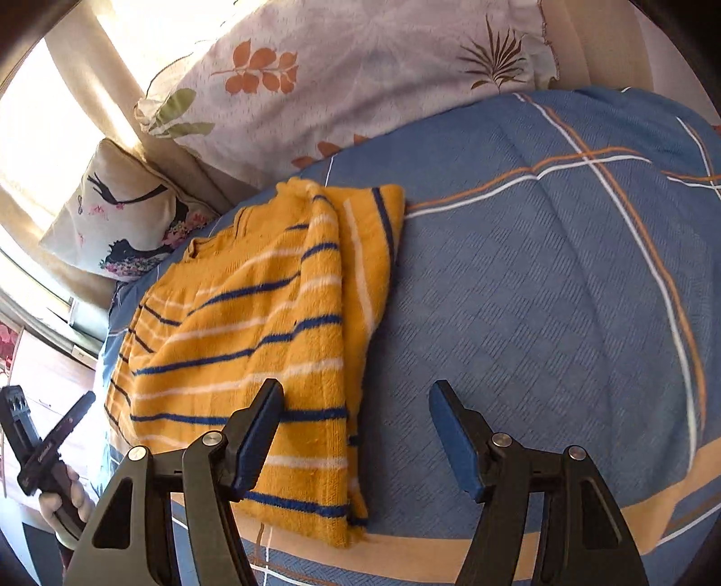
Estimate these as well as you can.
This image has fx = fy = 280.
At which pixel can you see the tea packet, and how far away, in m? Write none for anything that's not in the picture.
none
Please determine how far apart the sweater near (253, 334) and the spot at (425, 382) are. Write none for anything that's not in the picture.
0.10 m
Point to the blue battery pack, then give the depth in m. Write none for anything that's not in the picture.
none
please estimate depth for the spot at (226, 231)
0.30 m
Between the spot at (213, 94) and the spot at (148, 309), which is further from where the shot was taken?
the spot at (148, 309)
